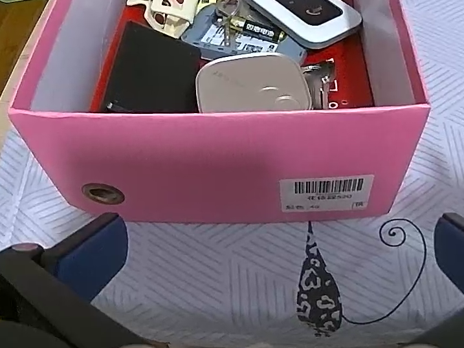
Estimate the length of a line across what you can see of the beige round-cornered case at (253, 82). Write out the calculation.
Real span ≈ 7.4 cm
Edges: (195, 85), (306, 80)
Span in the image = sqrt((306 - 195)^2 + (85 - 80)^2) = 111 px
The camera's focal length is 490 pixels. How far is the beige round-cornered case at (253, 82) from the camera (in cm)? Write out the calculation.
Distance from the camera = focal length * real span / span in the image = 490 * 7.4 / 111 = 32.7 cm
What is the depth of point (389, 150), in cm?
23.5
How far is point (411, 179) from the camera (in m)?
0.32
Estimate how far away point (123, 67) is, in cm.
30.8
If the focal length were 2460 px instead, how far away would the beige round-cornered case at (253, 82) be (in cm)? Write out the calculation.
Distance from the camera = focal length * real span / span in the image = 2460 * 7.4 / 111 = 164.0 cm
